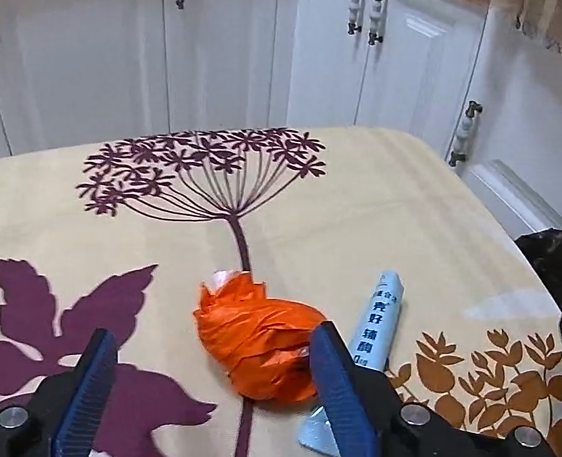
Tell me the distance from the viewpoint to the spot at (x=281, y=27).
0.99 m
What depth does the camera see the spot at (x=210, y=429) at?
0.14 m
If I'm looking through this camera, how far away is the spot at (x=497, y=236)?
0.24 m
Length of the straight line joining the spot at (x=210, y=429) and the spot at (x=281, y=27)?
1.05 m
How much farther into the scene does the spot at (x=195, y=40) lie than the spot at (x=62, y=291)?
0.75 m
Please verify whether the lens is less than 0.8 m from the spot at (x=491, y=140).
yep
